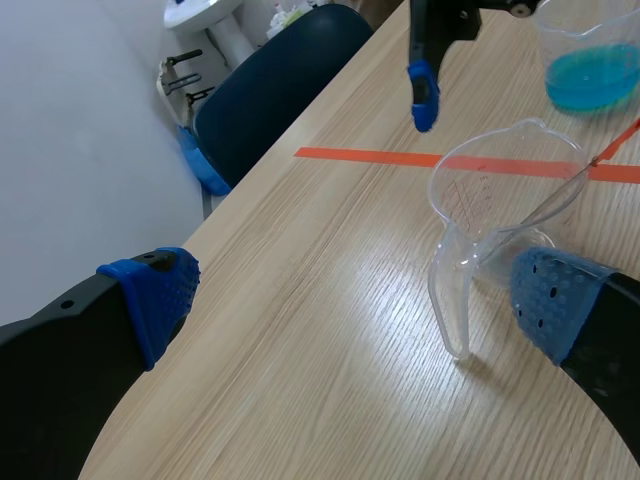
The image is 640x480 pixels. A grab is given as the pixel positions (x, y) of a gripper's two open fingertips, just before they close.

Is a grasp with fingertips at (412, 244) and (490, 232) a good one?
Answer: Yes

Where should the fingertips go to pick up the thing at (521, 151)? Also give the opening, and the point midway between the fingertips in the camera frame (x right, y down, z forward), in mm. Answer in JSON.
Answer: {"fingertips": [[524, 206], [624, 220]], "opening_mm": 54, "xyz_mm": [150, -21, 237]}

